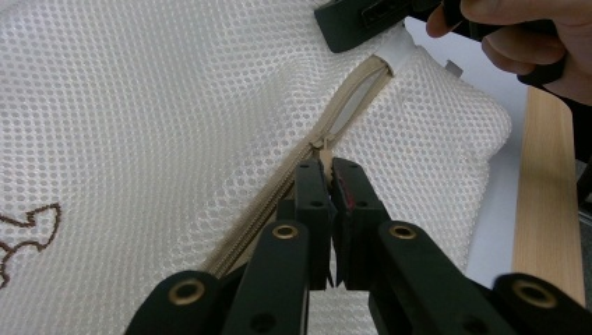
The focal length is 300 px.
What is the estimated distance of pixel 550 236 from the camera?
0.778 feet

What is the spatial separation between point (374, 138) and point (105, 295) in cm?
12.3

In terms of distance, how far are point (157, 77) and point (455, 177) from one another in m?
0.170

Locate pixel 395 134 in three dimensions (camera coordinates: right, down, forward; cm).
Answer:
(4.4, -1.4, 13.0)

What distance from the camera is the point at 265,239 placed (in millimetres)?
67

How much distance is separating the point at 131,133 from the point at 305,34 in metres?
0.110

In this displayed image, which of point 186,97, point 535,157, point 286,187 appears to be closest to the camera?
point 286,187

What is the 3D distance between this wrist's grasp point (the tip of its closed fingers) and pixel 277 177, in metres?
0.017

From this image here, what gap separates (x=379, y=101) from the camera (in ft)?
0.424

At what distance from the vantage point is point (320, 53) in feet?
0.526

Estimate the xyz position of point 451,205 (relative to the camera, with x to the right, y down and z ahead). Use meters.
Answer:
(0.070, 0.017, 0.133)

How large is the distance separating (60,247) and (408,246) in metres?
0.150

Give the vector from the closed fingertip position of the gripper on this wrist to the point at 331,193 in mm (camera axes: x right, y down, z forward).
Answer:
(1, 2, -15)

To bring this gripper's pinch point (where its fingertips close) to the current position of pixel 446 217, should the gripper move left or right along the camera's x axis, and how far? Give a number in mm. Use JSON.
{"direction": "right", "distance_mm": 55}

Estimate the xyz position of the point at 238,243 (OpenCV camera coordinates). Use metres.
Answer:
(-0.019, 0.027, 0.104)

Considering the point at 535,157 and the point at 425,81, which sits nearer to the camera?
the point at 425,81

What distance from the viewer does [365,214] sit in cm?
7.5

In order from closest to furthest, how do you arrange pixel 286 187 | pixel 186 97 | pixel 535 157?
pixel 286 187 < pixel 186 97 < pixel 535 157

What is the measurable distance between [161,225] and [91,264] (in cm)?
3.5

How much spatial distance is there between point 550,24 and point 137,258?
0.713ft

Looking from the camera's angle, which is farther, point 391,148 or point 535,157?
point 535,157

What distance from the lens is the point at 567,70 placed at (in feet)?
0.519

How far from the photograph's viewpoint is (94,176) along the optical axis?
158mm

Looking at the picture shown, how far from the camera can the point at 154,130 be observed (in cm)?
16.8

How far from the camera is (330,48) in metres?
0.157

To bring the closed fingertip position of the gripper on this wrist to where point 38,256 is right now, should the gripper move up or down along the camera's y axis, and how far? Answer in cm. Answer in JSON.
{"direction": "down", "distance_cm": 3.3}
